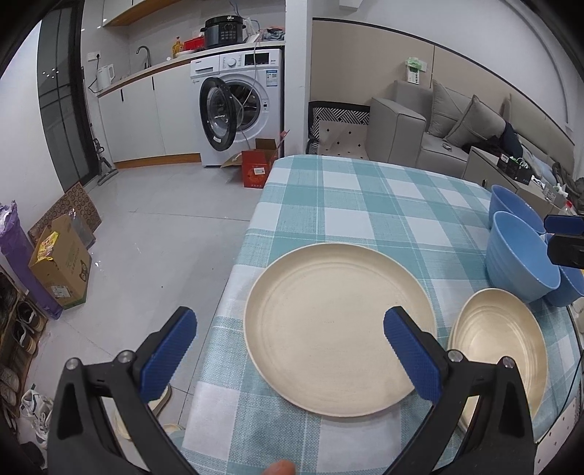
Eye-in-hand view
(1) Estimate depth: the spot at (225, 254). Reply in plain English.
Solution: From the lens, the spot at (225, 254) is about 922 millimetres away.
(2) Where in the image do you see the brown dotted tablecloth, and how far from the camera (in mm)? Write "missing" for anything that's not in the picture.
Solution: missing
